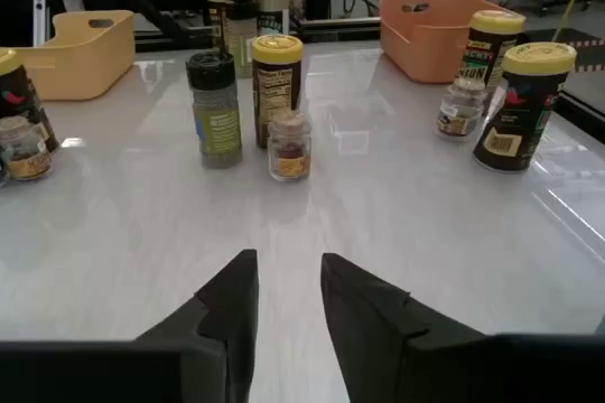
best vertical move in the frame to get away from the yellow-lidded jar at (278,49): down
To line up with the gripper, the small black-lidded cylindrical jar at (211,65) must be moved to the right in this image.
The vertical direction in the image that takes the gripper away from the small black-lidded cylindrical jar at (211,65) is down.
